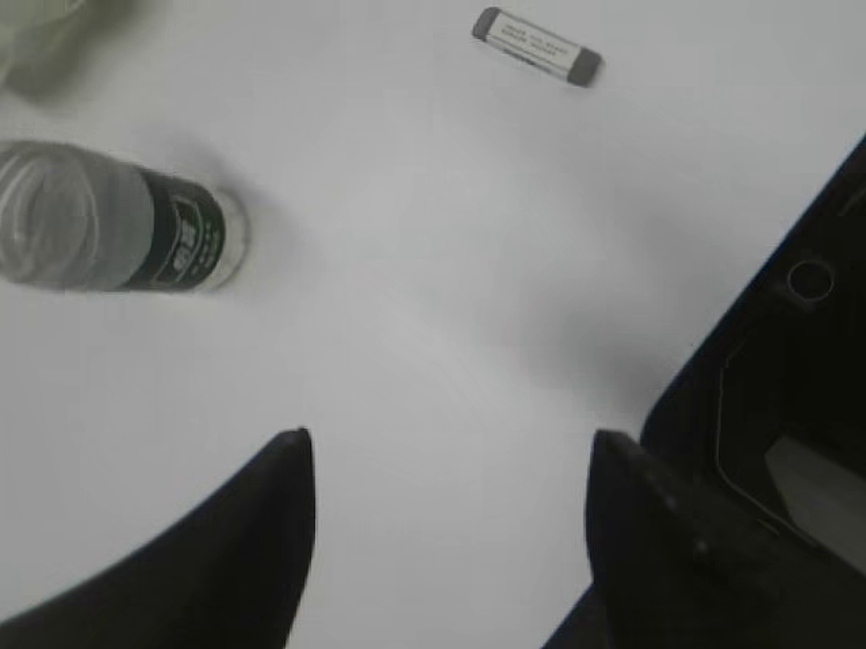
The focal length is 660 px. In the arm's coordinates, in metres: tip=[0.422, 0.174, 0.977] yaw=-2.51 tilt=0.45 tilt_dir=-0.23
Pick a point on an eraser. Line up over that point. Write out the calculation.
Eraser: at (531, 43)
Going straight down, the gripper lands at: (570, 363)
Offset right in the image ≈ -0.020 m
Offset up in the image ≈ 0.149 m
Image right, in the arm's axes = (cos(yaw), sin(yaw)) = (cos(-2.51), sin(-2.51)) = (-0.807, -0.590)
Image up, in the arm's axes = (-sin(yaw), cos(yaw)) = (0.590, -0.807)
Move = offset right × image right + offset up × image up = -0.020 × (-0.807, -0.590) + 0.149 × (0.590, -0.807) = (0.104, -0.108) m
Target = tip + move = (0.422, 0.174) + (0.104, -0.108) = (0.526, 0.066) m
Distance to move = √(0.104² + (-0.108)²) = 0.150 m
Already lined up (within 0.02 m)? 0.150 ≥ 0.02, so no
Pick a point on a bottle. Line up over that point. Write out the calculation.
Bottle: at (91, 222)
Going straight down, the gripper lands at: (570, 363)
Offset right in the image ≈ -0.171 m
Offset up in the image ≈ 0.061 m
Image right, in the arm's axes = (cos(yaw), sin(yaw)) = (cos(-2.51), sin(-2.51)) = (-0.807, -0.590)
Image up, in the arm's axes = (-sin(yaw), cos(yaw)) = (0.590, -0.807)
Move = offset right × image right + offset up × image up = -0.171 × (-0.807, -0.590) + 0.061 × (0.590, -0.807) = (0.174, 0.052) m
Target = tip + move = (0.422, 0.174) + (0.174, 0.052) = (0.596, 0.226) m
Distance to move = √(0.174² + 0.052²) = 0.182 m
Already lined up (within 0.02 m)? 0.182 ≥ 0.02, so no
